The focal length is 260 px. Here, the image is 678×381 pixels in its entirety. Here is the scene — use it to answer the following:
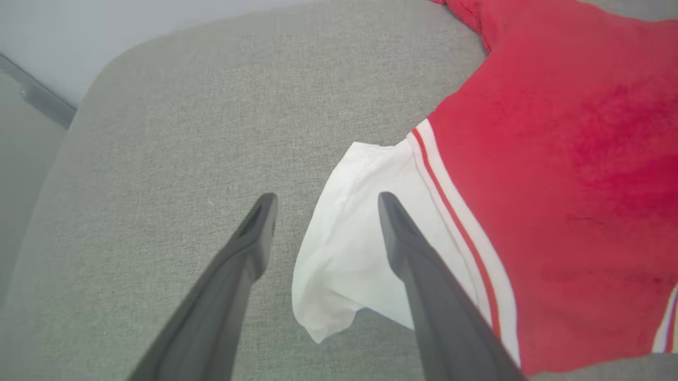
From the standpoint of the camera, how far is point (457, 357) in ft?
0.171

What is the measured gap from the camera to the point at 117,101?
0.271m

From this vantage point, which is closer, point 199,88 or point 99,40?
point 199,88

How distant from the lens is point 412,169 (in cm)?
18.1

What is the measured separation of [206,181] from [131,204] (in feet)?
0.221

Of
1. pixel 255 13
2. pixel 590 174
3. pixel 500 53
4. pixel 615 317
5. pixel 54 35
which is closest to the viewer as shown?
pixel 615 317

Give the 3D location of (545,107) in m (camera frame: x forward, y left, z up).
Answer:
(0.180, -0.151, 0.054)

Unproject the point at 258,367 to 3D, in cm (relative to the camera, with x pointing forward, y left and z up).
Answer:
(14.9, 4.6, -11.0)

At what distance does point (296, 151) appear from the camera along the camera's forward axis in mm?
204

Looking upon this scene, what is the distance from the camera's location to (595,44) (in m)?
0.180

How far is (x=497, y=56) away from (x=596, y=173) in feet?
0.366

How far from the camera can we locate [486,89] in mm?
187

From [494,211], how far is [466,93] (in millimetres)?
87

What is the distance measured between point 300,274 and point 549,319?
0.451 ft

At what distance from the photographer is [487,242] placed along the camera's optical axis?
0.509 feet

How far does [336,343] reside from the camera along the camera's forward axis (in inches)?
5.89

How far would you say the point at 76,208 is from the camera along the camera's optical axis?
0.216m

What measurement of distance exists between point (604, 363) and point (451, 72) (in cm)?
22.5

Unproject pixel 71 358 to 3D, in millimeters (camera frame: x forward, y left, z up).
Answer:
(164, 183, -122)

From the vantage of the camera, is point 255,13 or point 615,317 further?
point 255,13

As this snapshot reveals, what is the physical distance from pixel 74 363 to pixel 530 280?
0.972 ft

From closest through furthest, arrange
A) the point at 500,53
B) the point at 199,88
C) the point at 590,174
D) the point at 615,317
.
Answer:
the point at 615,317 → the point at 590,174 → the point at 500,53 → the point at 199,88
